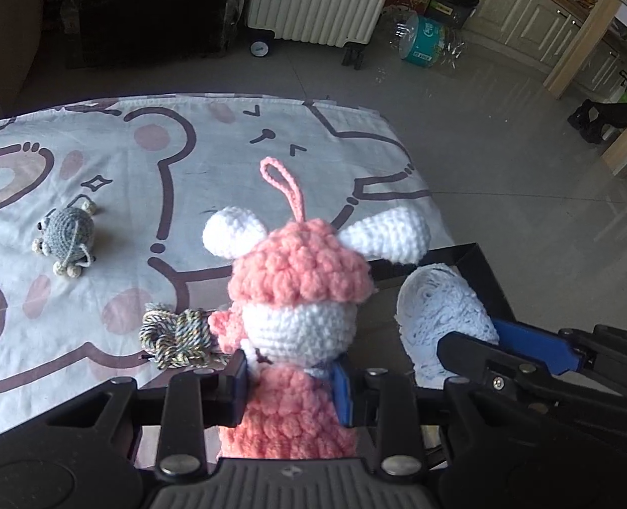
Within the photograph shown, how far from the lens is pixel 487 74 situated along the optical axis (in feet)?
4.32

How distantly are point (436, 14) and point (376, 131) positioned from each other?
1.01 m

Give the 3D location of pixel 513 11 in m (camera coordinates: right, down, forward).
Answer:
(1.002, -1.197, 1.365)

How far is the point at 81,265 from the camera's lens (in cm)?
29.4

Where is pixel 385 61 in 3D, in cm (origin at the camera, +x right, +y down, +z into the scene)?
(23.4, -61.2, 106.5)

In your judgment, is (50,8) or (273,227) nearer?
(273,227)

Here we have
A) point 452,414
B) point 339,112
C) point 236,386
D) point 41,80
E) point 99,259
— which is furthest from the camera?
point 41,80

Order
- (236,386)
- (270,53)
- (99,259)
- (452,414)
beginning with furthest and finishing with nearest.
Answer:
(270,53) → (99,259) → (236,386) → (452,414)

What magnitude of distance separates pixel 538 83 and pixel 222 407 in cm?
213.1

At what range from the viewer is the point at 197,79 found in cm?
77.5

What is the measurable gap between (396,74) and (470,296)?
41.45 inches

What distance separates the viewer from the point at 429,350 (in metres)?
0.16

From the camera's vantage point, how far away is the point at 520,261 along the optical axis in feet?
2.46

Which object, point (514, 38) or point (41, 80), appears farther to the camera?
point (514, 38)

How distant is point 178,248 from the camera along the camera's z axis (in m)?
0.35

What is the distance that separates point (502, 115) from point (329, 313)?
4.277ft

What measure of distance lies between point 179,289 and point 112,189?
0.478 ft

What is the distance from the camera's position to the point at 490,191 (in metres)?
0.85

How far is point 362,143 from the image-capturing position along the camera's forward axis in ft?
1.68

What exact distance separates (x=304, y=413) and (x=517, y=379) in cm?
7.7

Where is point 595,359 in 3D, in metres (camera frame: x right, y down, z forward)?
(0.129, 0.046, 0.130)

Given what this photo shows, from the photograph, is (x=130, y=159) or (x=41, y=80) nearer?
(x=130, y=159)

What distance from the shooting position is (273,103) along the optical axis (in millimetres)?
492
